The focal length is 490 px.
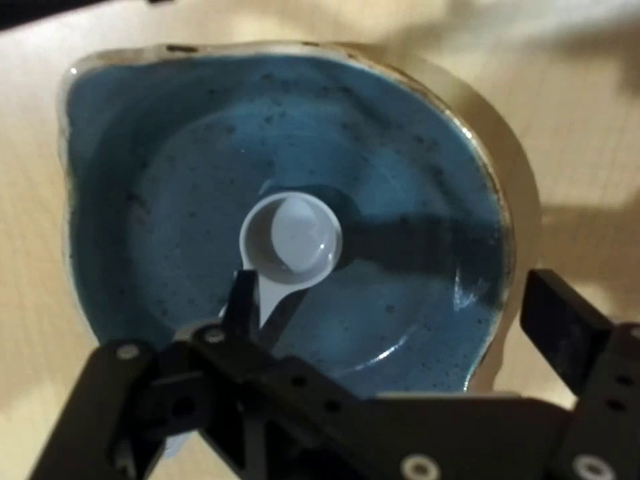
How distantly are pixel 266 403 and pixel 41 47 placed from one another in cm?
19.0

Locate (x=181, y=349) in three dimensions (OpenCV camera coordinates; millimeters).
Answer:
(-33, 26, 116)

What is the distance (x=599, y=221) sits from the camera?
22.4 cm

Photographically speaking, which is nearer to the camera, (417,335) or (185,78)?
(185,78)

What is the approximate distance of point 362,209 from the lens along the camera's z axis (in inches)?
8.54

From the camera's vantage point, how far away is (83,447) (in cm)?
8.0

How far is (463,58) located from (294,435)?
0.548 ft

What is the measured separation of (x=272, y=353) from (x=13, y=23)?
186 millimetres

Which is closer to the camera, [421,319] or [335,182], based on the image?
[335,182]

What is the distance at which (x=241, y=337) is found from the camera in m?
0.115

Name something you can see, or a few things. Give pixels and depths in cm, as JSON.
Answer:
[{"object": "handle", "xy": [274, 298], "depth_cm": 21.1}, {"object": "blue-grey pan", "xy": [186, 180], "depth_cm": 21.3}, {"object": "pale scoop", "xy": [301, 234], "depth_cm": 21.5}]

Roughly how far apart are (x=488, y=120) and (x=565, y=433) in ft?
0.509

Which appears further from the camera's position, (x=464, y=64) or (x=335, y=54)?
(x=464, y=64)

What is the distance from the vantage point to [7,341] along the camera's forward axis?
261 millimetres

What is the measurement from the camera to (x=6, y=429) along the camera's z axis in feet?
0.941

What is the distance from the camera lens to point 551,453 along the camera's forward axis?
0.081 metres

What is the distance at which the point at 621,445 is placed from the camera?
75 mm

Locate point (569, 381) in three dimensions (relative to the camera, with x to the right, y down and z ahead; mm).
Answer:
(68, 39, 137)
